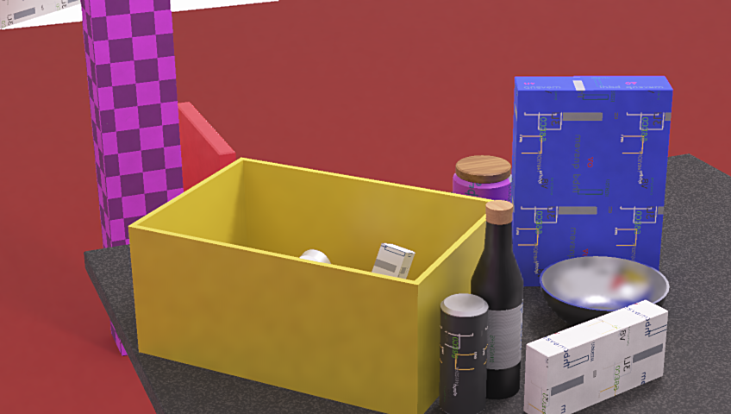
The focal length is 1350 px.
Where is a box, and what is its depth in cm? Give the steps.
Location: (595, 360)
Edges: (582, 323), (609, 397)
Apparent size = √((609 − 582)² + (397 − 323)²) = 79 px
Physical size ≈ 9.5 cm
Depth = focal length × physical size / apparent size = 1350 × 9.5 / 79 = 162.3 cm
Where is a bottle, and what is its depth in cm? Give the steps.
Location: (501, 300)
Edges: (497, 200), (497, 398)
Apparent size = 398 − 200 = 198 px
Physical size ≈ 23.6 cm
Depth = focal length × physical size / apparent size = 1350 × 23.6 / 198 = 160.9 cm
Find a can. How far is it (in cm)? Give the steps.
Location: (463, 354)
Edges: (439, 353), (486, 353)
Apparent size = 486 − 439 = 47 px
Physical size ≈ 5.2 cm
Depth = focal length × physical size / apparent size = 1350 × 5.2 / 47 = 149.4 cm
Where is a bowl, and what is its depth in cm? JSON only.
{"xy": [599, 286], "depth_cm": 179.3}
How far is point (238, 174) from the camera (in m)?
1.817
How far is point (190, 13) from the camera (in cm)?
614.7
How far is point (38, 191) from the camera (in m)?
4.130
